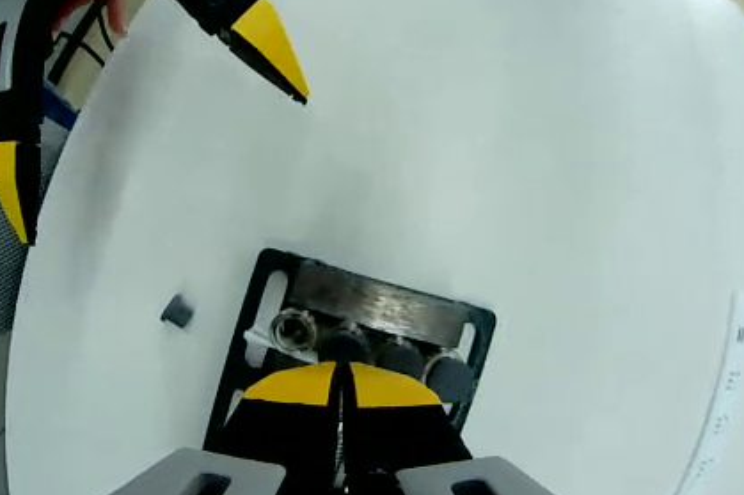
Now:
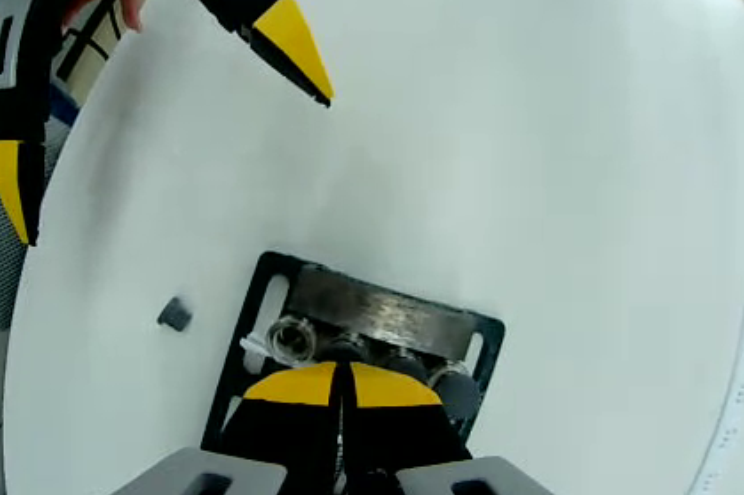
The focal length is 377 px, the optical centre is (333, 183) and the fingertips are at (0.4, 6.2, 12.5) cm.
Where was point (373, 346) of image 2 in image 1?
[371, 335]
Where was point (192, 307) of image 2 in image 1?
[194, 303]
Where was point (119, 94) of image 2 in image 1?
[115, 99]
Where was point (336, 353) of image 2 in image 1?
[336, 345]
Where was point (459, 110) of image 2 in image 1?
[443, 109]
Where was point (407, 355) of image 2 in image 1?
[403, 343]
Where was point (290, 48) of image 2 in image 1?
[267, 49]
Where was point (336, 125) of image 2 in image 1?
[324, 124]
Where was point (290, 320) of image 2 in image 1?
[291, 312]
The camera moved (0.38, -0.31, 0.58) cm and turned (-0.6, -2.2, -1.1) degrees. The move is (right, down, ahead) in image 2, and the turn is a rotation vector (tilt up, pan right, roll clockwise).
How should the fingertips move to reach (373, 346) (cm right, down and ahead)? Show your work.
In image 1: (371, 335)
Lens distortion: too large to triangulate
Depth ≈ 14.3 cm
Right of the camera ≈ 1.6 cm
Down from the camera ≈ 6.7 cm
From the fingertips = (right, down, depth) − fingertips = (1.6, 6.7, 14.3) − (0.4, 6.2, 12.5) = (1.2, 0.5, 1.8) cm
Between the fingers? no
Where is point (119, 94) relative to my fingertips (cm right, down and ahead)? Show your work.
In image 1: (115, 99)
Lens distortion: too large to triangulate
Depth ≈ 23.9 cm
Right of the camera ≈ -15.7 cm
Down from the camera ≈ -6.5 cm
From the fingertips = (right, down, depth) − fingertips = (-15.7, -6.5, 23.9) − (0.4, 6.2, 12.5) = (-16.1, -12.7, 11.4) cm
Between the fingers? no
